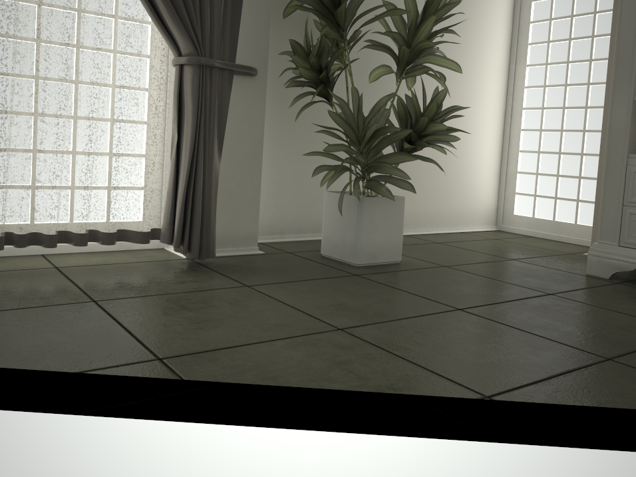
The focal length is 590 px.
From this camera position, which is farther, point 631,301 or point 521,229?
point 521,229

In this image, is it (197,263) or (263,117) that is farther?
(263,117)

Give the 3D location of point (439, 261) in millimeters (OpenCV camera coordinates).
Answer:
(675, 124, 3300)

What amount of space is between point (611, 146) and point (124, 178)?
247 cm

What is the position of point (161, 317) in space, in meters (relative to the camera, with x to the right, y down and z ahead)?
(-0.51, 0.26, 1.96)

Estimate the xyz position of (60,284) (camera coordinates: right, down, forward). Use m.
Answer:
(-0.99, 0.18, 2.28)

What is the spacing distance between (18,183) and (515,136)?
3.68 meters

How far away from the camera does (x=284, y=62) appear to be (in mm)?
3437

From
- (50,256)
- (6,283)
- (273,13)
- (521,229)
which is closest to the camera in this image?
(6,283)

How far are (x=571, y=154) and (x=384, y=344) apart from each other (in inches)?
124

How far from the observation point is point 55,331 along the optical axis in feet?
5.74

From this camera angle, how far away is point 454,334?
198 cm

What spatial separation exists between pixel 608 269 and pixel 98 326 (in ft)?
8.31

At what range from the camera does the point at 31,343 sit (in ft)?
5.39

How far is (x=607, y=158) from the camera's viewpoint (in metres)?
3.09

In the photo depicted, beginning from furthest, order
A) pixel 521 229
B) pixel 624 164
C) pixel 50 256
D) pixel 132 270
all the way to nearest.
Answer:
pixel 521 229 > pixel 624 164 > pixel 50 256 > pixel 132 270

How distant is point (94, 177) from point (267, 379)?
154 cm

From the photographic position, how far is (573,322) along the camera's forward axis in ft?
7.30

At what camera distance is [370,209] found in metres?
2.98

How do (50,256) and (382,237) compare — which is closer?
(50,256)

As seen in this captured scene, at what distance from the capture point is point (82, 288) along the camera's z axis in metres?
2.24

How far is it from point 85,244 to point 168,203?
391mm

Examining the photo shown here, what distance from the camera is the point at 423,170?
4.27 m
